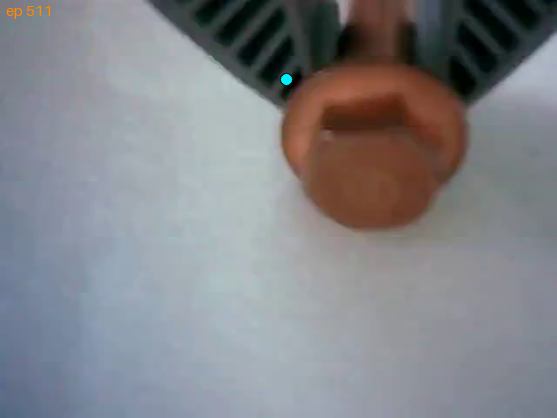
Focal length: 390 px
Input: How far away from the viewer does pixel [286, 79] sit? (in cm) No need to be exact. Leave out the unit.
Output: 7
